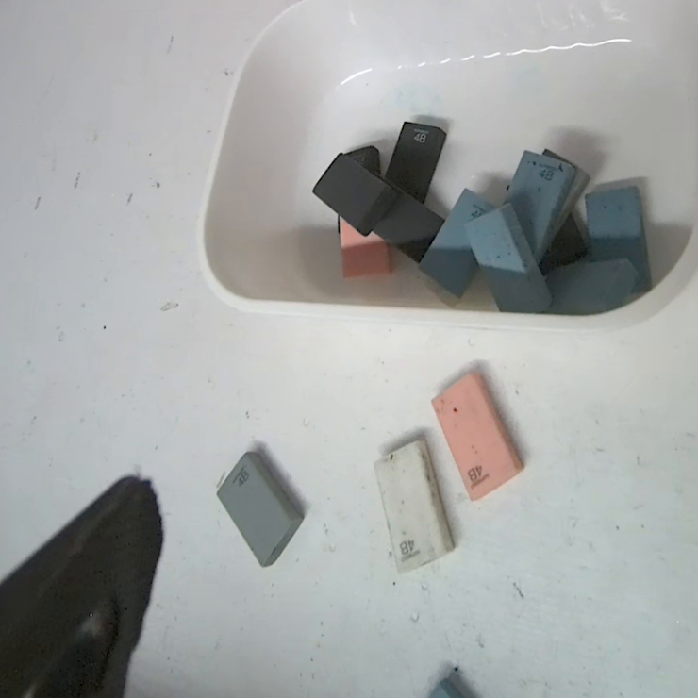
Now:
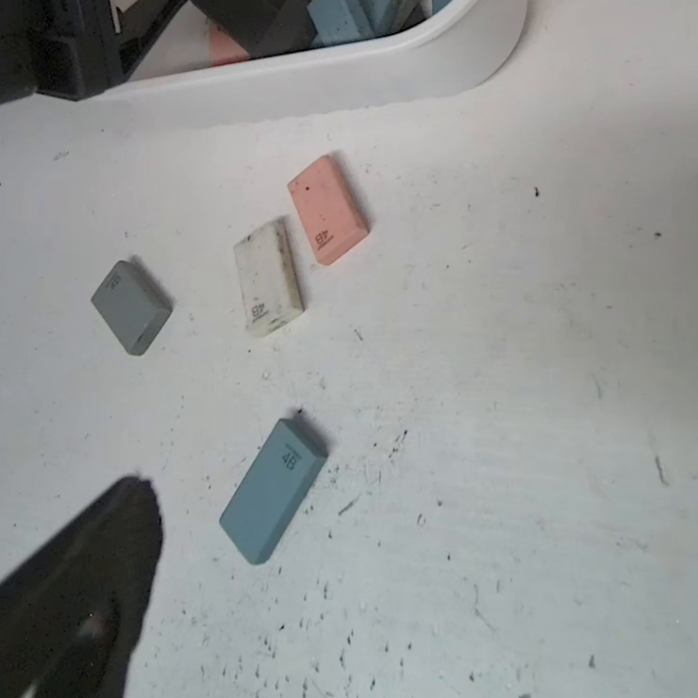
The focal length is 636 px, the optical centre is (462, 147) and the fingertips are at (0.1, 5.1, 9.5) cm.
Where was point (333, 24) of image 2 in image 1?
[493, 250]
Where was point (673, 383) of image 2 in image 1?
out of view
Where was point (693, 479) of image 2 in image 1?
out of view
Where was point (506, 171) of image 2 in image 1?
[680, 424]
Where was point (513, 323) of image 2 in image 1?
out of view
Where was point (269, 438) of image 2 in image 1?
[428, 697]
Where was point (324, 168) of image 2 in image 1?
[472, 387]
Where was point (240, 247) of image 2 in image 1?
[383, 466]
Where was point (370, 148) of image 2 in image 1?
[518, 365]
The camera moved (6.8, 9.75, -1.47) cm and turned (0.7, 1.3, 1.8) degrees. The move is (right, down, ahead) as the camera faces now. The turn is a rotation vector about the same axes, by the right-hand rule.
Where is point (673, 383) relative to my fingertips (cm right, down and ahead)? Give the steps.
Match in image 1: out of view, so can't triangulate
Depth ≈ 22.3 cm
Right of the camera ≈ 7.4 cm
Down from the camera ≈ 7.7 cm
Offset = (right, down, depth) - fingertips = (7.4, 7.7, 22.3) - (0.1, 5.1, 9.5) = (7.3, 2.6, 12.8) cm
Would the fingertips close on that exact spot? no
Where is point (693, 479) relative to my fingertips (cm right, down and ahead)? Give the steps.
Match in image 1: out of view, so can't triangulate
Depth ≈ 21.0 cm
Right of the camera ≈ 7.6 cm
Down from the camera ≈ 10.2 cm
Offset = (right, down, depth) - fingertips = (7.6, 10.2, 21.0) - (0.1, 5.1, 9.5) = (7.5, 5.1, 11.5) cm
Would the fingertips close on that exact spot? no
